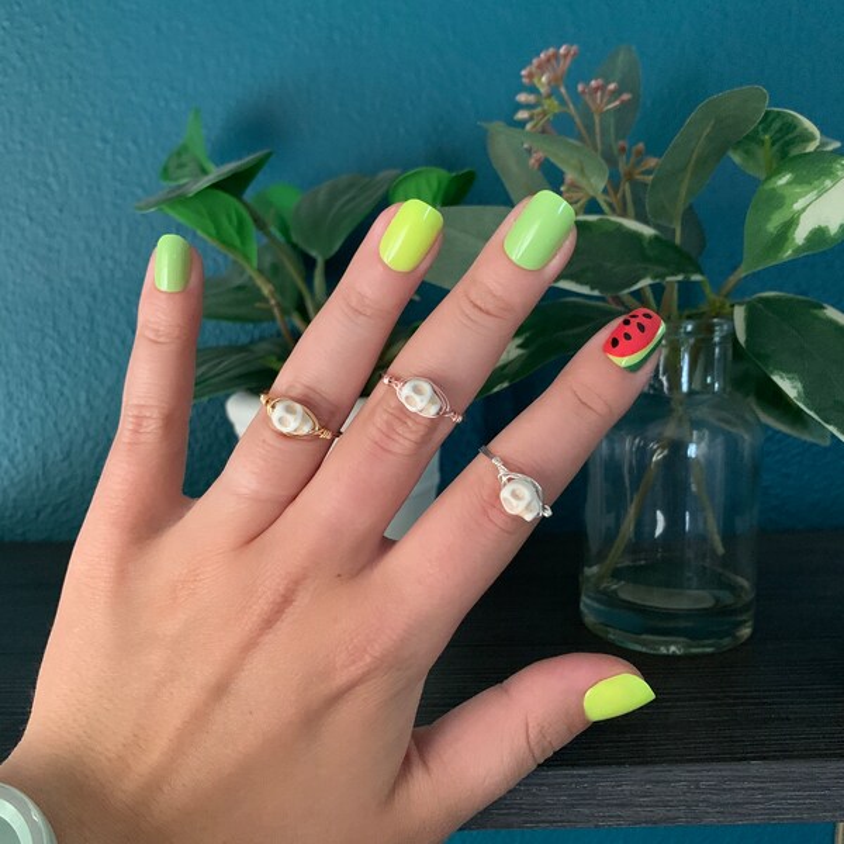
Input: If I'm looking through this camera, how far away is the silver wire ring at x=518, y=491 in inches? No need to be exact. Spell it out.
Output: twelve inches
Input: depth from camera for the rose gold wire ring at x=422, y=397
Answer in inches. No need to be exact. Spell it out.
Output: twelve inches
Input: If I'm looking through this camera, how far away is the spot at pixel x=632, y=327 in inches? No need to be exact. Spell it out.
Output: thirteen inches
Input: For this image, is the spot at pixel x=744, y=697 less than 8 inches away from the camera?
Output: no
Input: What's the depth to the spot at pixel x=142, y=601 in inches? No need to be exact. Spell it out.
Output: thirteen inches
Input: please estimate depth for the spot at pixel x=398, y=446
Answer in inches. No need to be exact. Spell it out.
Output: twelve inches
